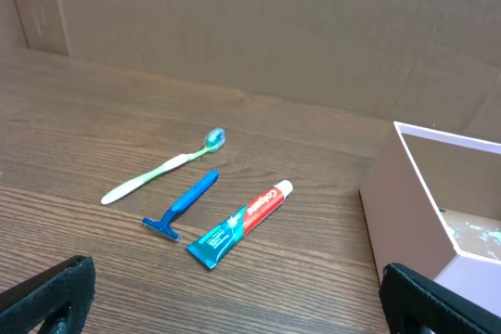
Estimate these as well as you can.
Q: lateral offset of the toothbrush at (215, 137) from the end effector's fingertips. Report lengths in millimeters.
left: 29
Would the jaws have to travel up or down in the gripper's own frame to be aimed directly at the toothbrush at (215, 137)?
down
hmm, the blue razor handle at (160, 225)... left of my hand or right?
left
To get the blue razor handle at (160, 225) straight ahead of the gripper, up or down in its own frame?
down
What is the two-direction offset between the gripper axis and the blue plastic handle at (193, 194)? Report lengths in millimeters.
left: 46 / down: 97
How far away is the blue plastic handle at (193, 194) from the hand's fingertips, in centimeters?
23.6
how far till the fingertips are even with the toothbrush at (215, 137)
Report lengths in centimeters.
32.1
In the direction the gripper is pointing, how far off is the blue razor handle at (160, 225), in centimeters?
16.8
